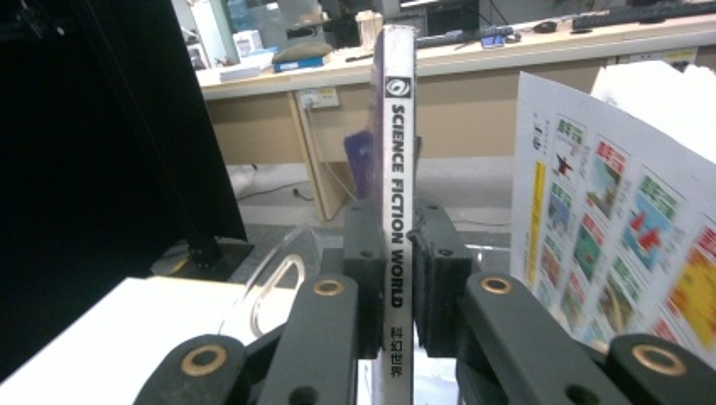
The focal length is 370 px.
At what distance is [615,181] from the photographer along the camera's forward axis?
0.483ft

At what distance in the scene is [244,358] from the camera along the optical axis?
0.056 metres

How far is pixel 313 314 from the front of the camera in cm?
6.2

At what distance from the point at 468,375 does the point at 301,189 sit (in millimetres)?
2205

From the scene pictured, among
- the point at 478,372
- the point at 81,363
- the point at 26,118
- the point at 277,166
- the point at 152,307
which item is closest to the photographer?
the point at 478,372

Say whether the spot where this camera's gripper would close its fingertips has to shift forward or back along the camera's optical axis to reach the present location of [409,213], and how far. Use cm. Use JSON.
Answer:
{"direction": "back", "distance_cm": 2.4}

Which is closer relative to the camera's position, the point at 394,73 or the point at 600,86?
the point at 394,73

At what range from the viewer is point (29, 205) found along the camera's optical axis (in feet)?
3.682

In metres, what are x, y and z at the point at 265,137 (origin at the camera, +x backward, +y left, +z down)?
(-1.744, 0.436, -0.312)

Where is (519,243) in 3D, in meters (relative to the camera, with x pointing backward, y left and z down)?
(-0.265, -0.117, 0.029)

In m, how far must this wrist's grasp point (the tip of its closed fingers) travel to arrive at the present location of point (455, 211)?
1.740

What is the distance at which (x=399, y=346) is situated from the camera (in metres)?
0.089

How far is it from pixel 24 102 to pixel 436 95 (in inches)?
53.11

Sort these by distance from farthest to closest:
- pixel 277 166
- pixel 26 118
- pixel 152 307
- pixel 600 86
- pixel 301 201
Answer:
pixel 277 166, pixel 301 201, pixel 26 118, pixel 152 307, pixel 600 86

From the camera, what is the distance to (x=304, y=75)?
1.513m

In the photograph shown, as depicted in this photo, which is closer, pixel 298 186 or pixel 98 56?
pixel 98 56

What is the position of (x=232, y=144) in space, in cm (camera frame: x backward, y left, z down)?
(-182.8, 62.6, -29.3)

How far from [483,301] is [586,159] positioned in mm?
137

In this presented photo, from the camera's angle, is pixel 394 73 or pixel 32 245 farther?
pixel 32 245

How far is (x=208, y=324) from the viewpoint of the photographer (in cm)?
45.0

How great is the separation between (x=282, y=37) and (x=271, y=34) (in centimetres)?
15.8

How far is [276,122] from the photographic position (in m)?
1.683

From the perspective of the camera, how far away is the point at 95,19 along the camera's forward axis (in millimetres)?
1152

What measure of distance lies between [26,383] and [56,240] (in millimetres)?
996

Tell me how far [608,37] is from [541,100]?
1.293m

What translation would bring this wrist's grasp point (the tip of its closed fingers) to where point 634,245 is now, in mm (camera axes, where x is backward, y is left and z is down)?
(-23, -94, 9)

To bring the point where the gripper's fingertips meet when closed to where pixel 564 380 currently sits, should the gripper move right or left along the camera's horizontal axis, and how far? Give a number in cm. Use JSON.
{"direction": "right", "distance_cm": 1.9}
